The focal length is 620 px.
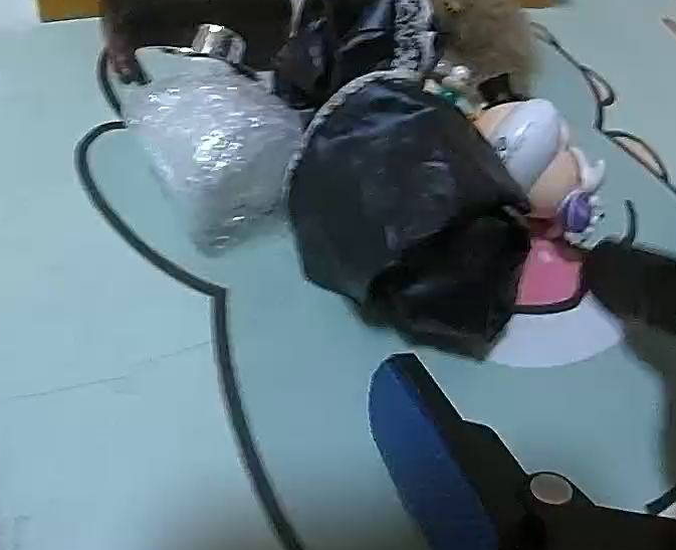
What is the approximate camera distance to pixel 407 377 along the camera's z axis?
11.1 centimetres

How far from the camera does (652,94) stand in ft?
0.835

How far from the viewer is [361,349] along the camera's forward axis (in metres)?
0.138

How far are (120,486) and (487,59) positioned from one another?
0.552 feet

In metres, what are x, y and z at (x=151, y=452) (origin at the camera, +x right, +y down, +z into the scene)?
(-0.034, 0.035, 0.112)

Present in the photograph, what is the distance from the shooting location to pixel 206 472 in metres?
0.113

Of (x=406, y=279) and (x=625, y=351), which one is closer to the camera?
(x=406, y=279)

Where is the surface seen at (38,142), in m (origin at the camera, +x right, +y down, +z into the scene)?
(-0.084, -0.037, 0.156)

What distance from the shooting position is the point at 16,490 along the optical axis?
0.327 ft

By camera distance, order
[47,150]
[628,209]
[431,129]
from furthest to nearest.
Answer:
1. [628,209]
2. [47,150]
3. [431,129]

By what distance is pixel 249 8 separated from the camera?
0.177 m

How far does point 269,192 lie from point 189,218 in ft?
0.065

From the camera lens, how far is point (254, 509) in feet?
0.363

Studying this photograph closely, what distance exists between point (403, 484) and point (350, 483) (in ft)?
0.059

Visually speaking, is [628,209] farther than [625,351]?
Yes

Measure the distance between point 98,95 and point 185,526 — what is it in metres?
0.132

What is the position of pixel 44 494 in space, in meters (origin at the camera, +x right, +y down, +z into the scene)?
(-0.052, 0.043, 0.101)

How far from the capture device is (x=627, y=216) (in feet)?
0.628

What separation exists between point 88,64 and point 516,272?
0.487 ft

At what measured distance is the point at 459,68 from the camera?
0.185 metres

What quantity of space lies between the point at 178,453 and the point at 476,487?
0.059 m

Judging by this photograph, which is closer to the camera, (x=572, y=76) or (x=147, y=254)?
(x=147, y=254)

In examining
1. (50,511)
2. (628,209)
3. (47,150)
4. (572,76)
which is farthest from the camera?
(572,76)
